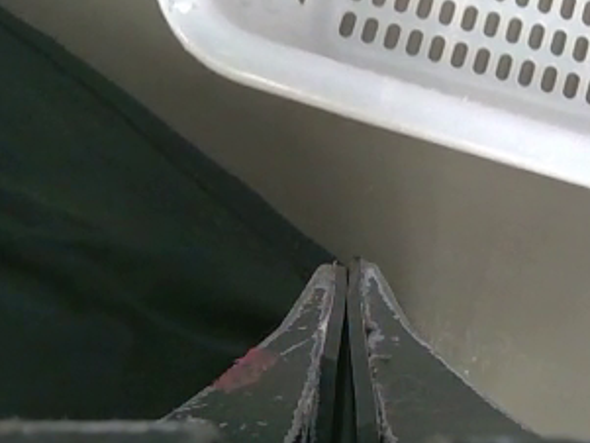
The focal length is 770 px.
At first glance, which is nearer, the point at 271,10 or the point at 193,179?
the point at 271,10

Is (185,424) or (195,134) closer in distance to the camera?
(185,424)

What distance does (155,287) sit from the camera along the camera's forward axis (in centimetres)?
31.0

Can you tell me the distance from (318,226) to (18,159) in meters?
0.124

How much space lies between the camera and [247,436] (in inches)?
2.89

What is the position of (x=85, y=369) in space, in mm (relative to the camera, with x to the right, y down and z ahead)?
(-81, 57, 310)

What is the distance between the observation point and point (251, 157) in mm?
314

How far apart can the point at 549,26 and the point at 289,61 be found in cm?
14.3

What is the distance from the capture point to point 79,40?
12.73 inches

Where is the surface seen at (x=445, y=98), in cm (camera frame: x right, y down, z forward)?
(4.2, -3.4, 21.0)

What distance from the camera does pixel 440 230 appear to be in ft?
1.007

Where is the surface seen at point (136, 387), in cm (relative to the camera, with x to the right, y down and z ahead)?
(-6.1, 6.4, 30.9)

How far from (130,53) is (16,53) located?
0.046m

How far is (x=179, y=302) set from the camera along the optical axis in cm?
30.9

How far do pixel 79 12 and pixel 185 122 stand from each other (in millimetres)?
65

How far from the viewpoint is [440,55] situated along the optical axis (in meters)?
0.310

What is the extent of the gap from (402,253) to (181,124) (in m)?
0.104

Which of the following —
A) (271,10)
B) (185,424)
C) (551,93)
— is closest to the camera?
(185,424)

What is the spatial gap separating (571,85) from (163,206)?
6.80 inches

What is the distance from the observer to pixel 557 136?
0.674 ft

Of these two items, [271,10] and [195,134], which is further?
[195,134]

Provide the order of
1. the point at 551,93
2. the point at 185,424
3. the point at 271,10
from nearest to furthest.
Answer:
the point at 185,424, the point at 271,10, the point at 551,93

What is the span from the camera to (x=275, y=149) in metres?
0.314
